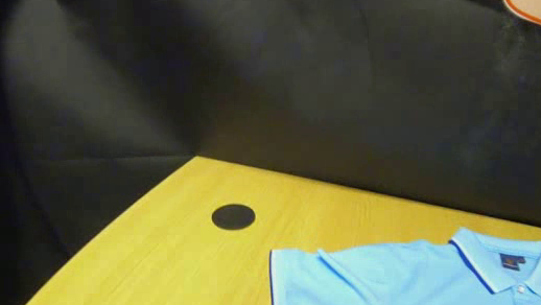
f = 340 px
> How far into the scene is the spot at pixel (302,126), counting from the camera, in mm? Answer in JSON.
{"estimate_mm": 451}
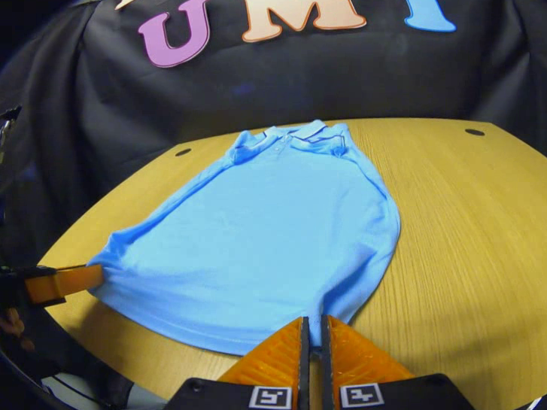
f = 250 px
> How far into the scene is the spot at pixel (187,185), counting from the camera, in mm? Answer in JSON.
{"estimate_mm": 437}
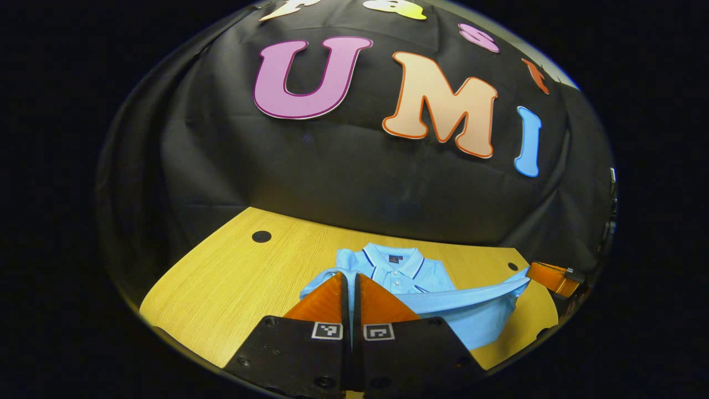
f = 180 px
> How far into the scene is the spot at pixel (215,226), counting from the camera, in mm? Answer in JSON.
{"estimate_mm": 502}
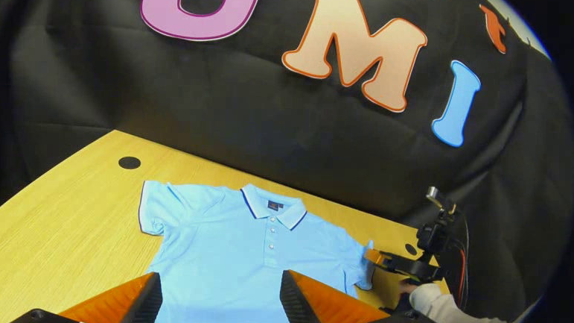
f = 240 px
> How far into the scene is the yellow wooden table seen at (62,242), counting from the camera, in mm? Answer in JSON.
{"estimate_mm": 207}
